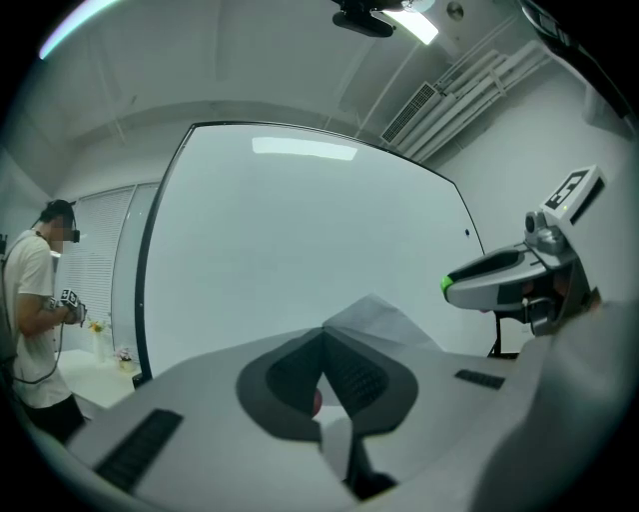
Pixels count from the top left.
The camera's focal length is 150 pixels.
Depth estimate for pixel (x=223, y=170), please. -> About 24.1 cm
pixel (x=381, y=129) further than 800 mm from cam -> Yep
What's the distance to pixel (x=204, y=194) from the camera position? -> About 21.7 cm
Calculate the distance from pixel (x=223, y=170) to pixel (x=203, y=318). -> About 26.3 cm
